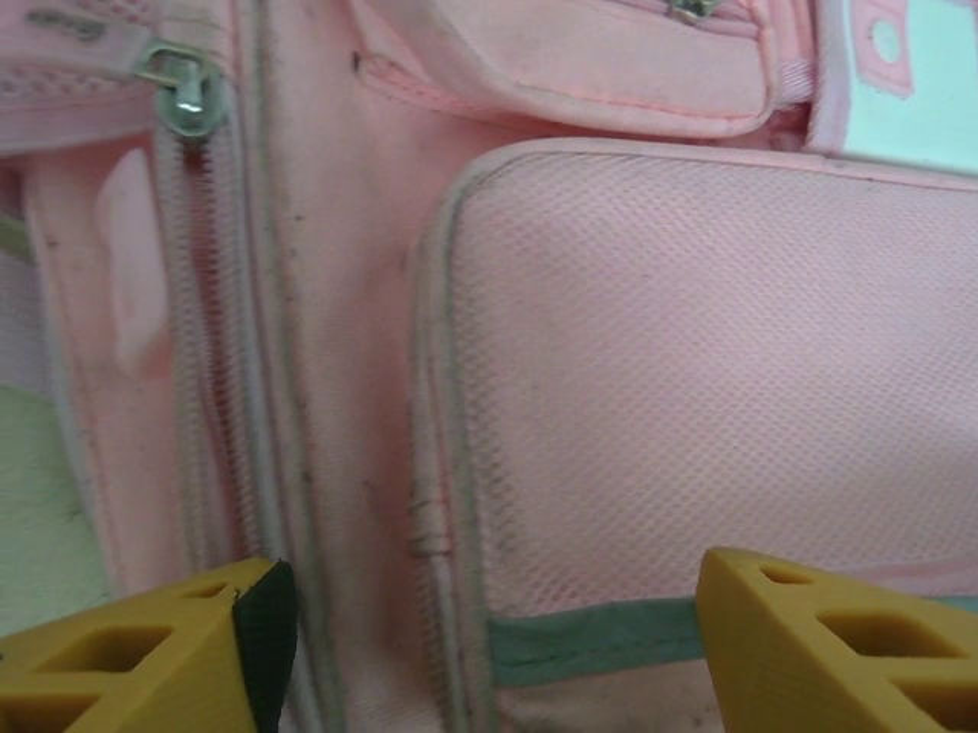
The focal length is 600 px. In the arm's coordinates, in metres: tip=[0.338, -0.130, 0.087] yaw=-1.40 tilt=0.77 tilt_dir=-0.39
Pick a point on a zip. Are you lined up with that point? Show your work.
Zip: pixel (188, 100)
Where the gripper would land if it went straight down: (483, 583)
Gap right in the picture ≈ -0.049 m
Gap up in the picture ≈ 0.082 m
Picture right, in the arm's axes = (cos(yaw), sin(yaw)) = (cos(-1.40), sin(-1.40)) = (0.170, -0.985)
Picture up, in the arm's axes = (-sin(yaw), cos(yaw)) = (0.985, 0.170)
Move = gap right × picture right + gap up × picture up = -0.049 × (0.170, -0.985) + 0.082 × (0.985, 0.170) = (0.072, 0.062) m
New position = tip + move = (0.338, -0.130) + (0.072, 0.062) = (0.410, -0.068) m
Distance to move = √(0.072² + 0.062²) = 0.095 m
Lined up (within 0.02 m)? 0.095 ≥ 0.02, so no
